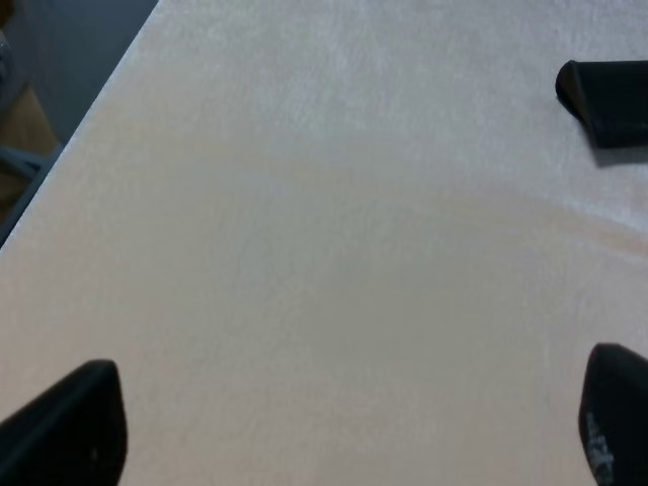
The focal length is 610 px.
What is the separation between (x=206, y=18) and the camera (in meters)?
0.517

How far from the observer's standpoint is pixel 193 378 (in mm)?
337

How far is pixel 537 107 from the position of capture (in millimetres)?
475

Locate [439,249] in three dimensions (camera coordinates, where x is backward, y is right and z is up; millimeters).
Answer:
(-398, 71, -2)

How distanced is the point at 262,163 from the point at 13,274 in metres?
0.170

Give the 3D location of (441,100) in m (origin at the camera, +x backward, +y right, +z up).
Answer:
(-0.474, 0.086, 0.112)

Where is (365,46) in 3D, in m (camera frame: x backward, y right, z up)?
(-0.507, 0.029, 0.165)

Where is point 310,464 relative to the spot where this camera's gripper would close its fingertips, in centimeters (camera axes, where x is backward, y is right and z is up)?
(-19.1, -1.3, -8.1)

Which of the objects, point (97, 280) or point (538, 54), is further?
point (538, 54)

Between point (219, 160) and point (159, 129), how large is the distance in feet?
0.170

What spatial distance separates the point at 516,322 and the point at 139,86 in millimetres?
318

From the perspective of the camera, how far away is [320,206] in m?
0.411

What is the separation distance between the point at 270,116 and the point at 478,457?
27.1 cm

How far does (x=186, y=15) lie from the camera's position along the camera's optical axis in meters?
0.518

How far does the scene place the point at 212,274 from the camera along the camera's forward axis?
1.231 feet

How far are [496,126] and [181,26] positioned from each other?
0.267 m

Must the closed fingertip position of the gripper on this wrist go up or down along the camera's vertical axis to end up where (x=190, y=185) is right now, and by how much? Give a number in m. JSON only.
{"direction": "up", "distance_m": 0.071}

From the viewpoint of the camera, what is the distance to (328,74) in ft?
1.586

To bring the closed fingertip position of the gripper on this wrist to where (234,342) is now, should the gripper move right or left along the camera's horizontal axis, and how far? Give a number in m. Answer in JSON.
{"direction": "left", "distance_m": 0.058}

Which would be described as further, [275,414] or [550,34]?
[550,34]

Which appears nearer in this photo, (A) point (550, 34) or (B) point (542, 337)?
(B) point (542, 337)

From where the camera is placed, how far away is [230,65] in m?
0.483

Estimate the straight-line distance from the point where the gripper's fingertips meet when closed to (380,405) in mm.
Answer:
221

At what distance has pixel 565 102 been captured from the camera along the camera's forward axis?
18.67 inches

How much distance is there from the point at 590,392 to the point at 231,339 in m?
0.269
